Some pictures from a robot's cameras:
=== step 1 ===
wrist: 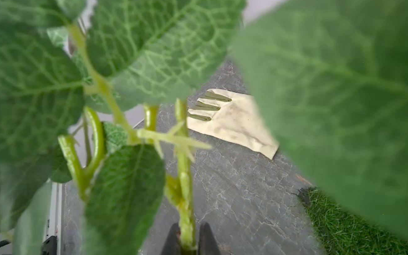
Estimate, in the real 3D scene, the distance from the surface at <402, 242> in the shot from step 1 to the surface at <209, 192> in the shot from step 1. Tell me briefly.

Estimated: 271 mm.

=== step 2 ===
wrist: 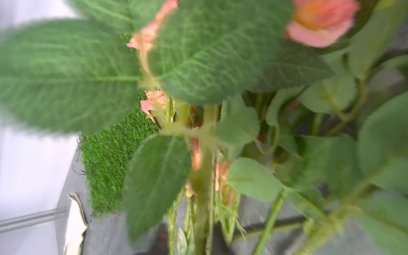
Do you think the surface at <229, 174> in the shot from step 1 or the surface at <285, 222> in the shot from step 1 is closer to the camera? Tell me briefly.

The closer one is the surface at <285, 222> in the shot from step 1.

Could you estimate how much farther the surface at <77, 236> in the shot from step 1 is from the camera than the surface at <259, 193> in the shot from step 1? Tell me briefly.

108 mm, approximately.

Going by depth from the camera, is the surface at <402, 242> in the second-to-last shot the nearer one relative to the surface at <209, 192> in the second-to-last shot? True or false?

True.

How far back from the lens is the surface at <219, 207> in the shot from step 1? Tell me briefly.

That's 400 mm.

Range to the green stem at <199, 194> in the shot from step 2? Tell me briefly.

Roughly 103 mm from the viewpoint.

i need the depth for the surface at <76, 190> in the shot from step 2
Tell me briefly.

Roughly 568 mm from the viewpoint.

